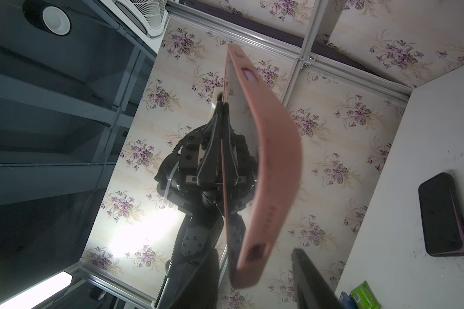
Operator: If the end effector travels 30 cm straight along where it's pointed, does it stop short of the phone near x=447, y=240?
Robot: no
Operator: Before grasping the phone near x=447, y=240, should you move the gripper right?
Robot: yes
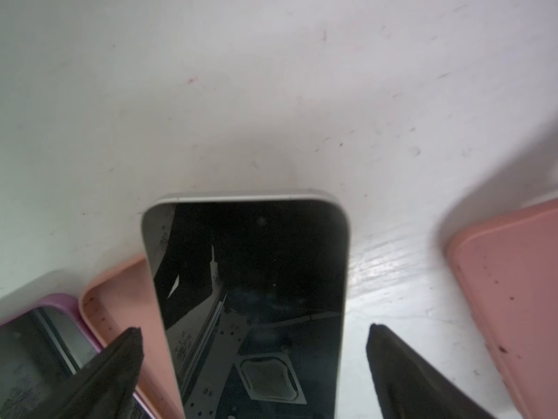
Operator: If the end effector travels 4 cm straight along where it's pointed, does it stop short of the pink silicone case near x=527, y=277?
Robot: no
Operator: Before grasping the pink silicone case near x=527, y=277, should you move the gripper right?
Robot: yes
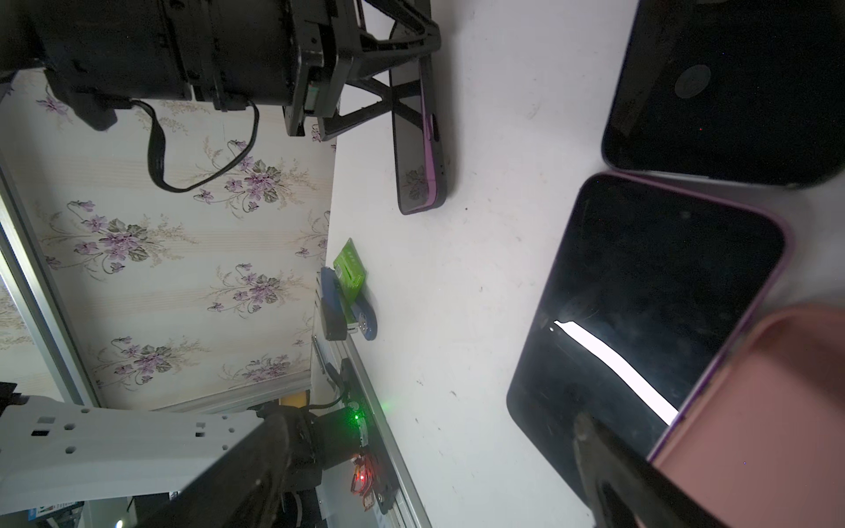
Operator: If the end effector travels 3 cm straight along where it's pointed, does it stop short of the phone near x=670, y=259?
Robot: yes
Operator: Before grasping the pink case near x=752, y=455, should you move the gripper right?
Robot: yes
